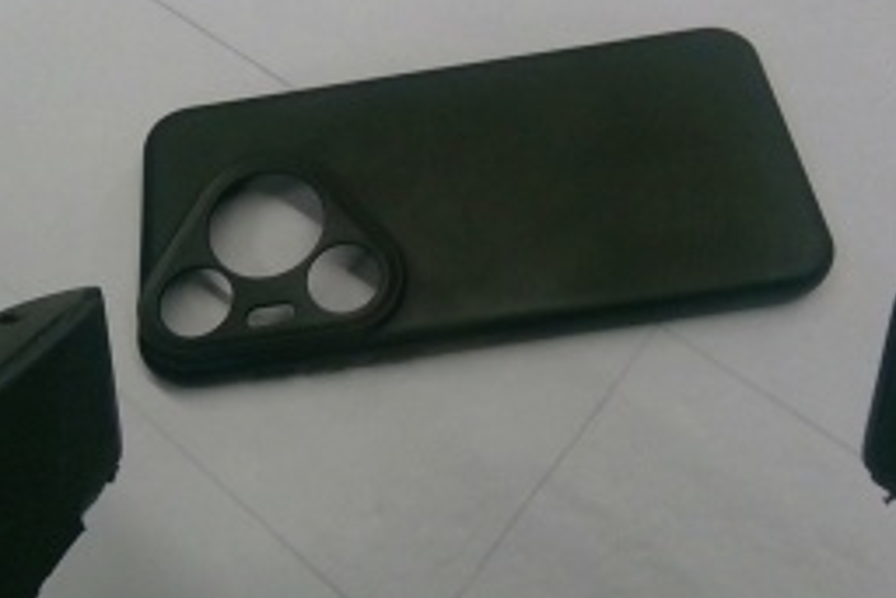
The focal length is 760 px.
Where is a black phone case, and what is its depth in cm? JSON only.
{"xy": [565, 190], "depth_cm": 18.8}
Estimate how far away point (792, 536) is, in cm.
16.0
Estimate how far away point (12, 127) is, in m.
0.22
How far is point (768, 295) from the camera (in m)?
0.18
